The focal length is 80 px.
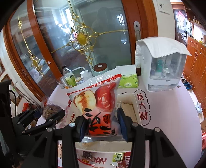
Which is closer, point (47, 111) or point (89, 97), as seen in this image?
point (89, 97)

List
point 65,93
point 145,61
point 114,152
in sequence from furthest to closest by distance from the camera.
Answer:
point 65,93 → point 145,61 → point 114,152

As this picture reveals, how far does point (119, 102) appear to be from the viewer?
14.88 inches

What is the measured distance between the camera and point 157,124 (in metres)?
0.28

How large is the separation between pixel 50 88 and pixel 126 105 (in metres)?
0.99

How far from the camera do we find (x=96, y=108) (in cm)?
8.7

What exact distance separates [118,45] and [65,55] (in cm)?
38.6

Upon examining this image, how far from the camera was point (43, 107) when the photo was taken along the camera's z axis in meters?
0.14

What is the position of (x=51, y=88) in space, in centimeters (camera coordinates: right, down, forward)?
(-69.1, -0.8, 89.1)

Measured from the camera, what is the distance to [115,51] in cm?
47.3

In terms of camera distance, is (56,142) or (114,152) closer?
(56,142)

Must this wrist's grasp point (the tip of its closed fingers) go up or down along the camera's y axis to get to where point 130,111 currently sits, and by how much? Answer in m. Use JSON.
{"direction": "down", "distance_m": 0.060}

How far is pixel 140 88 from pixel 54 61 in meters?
0.68

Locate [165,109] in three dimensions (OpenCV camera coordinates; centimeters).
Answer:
(32.3, 10.7, 30.5)

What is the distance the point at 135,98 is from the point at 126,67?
0.22 metres

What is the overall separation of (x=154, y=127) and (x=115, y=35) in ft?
1.74

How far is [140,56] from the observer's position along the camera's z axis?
391mm

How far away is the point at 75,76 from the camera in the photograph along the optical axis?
59.3 cm

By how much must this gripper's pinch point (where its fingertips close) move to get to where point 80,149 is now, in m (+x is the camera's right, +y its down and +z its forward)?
(-0.083, 0.178, 0.082)

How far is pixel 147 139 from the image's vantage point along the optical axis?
6.4 cm

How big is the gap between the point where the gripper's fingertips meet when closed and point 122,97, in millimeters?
244

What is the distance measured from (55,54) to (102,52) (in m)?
0.37

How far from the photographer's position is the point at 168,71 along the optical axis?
0.29 metres

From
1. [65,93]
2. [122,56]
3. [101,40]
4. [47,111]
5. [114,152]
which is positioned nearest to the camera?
[47,111]

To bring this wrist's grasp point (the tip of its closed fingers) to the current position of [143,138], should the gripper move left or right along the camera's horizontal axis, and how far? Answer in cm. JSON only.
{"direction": "right", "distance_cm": 3.7}

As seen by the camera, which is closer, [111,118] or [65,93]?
[111,118]

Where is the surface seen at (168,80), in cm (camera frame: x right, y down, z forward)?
(33.2, -4.5, 30.0)
